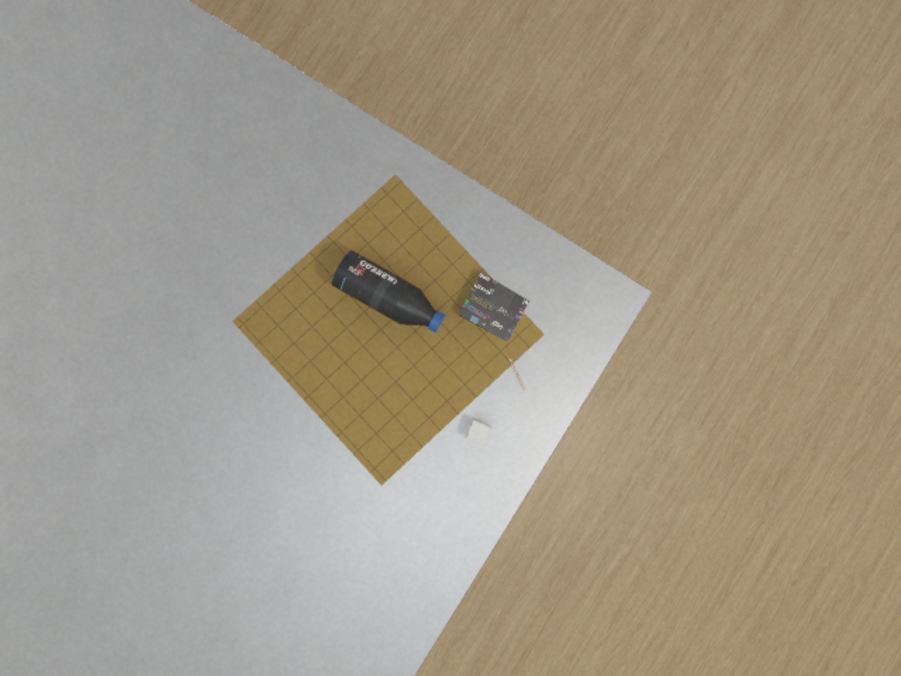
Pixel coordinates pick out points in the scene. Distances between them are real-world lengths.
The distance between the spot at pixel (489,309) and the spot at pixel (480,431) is 7.0 inches.
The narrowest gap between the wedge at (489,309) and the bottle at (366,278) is 0.8 inches.
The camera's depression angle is 87 degrees.
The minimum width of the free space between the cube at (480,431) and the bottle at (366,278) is 5.3 inches.
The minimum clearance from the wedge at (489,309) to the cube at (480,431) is 4.8 inches.
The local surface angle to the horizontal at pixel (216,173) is 0 degrees.
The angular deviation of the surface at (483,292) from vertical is 77 degrees.
